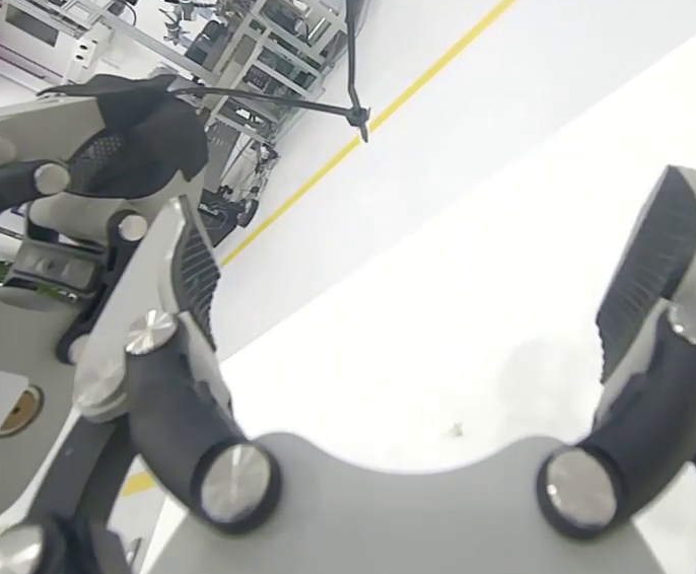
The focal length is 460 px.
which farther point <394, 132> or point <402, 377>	Point <394, 132>
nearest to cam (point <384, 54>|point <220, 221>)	Point <384, 54>
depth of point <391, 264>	0.45m
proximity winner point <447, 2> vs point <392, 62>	Point <447, 2>
